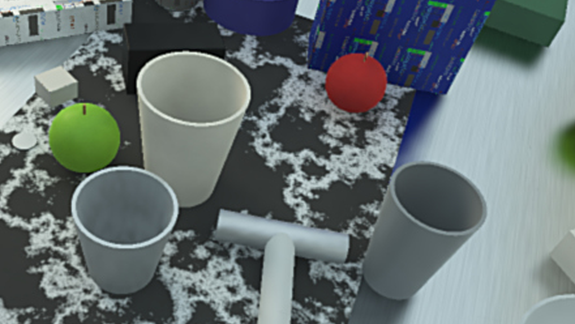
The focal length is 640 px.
The estimated depth of the box near (43,13) from the camera is 0.662 m.
The range offset of the surface at (417,71) beyond the cup near (123,220) is 0.236 m.
The direct distance between the box near (43,13) and the cup near (123,220) works out to 0.284 m.
The camera is separated from the surface at (194,157) by 0.509 m.
From where the picture was taken, the surface at (344,75) is about 0.671 m away.
From where the picture was taken, the surface at (227,141) is about 0.517 m away.
The estimated depth of the surface at (308,237) from the camera is 0.541 m.
